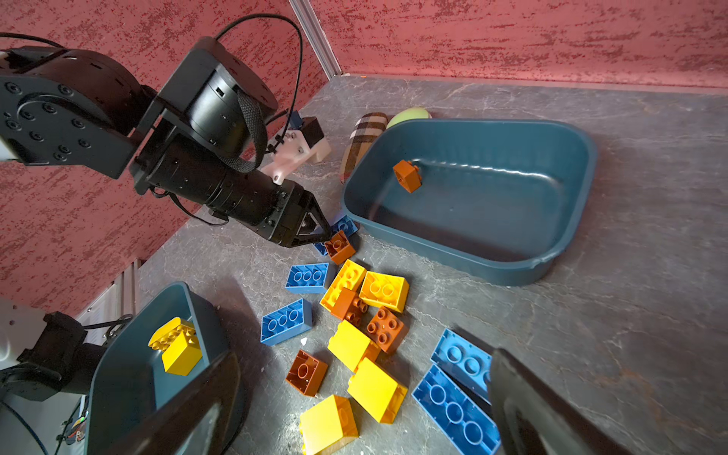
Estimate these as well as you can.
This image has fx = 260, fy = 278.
Seen from the camera, does the yellow brick at column 327, row 427 have to move closer or farther to get over to the blue lego at column 312, row 277?
farther
As the image shows it, is the yellow brick at column 327, row 427 left or right of the blue brick at column 461, row 419?
left
So if the blue lego at column 312, row 277 were to go to where the blue brick at column 461, row 419 is, what's that move in the camera's left/right, up/down and forward/back? I need it in inches. Positive means right and up and forward.
(+5.5, -2.8, -5.7)
From the blue lego at column 312, row 277, which vertical direction in the image leads to the yellow brick at column 327, row 427? Say up or down.
down
